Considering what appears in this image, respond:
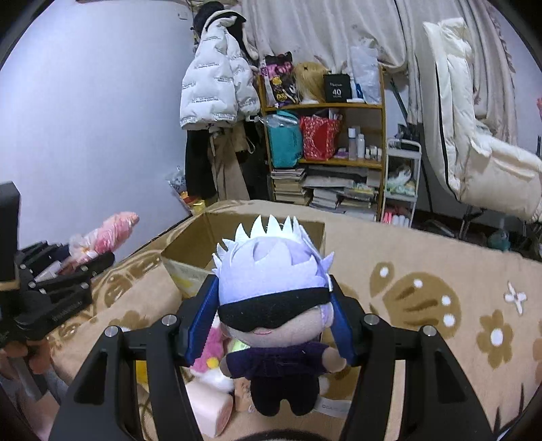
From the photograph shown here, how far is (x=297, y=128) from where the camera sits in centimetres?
105.9

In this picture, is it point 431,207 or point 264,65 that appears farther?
point 431,207

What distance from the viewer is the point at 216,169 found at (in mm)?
1244

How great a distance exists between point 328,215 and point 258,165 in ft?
2.868

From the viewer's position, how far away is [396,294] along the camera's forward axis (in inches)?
12.12

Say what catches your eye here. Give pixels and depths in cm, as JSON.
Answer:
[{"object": "white-haired plush doll", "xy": [274, 305], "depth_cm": 8.9}]

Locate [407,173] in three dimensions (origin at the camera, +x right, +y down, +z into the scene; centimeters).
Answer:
(73.2, -27.6, 92.5)

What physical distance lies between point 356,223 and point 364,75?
0.824 meters

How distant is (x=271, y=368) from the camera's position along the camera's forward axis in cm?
8.4

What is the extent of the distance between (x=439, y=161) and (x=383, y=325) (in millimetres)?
811

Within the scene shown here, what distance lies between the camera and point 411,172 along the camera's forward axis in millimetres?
934

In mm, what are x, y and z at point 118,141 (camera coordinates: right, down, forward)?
(-908, -496, 936)

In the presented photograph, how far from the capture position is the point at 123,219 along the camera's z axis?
0.194 metres

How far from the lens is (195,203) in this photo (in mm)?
1311

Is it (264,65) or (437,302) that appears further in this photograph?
(264,65)

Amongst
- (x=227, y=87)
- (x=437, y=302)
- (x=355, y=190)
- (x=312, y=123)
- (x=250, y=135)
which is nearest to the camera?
(x=437, y=302)

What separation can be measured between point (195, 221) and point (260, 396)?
0.347m

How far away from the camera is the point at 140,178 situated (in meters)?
1.116
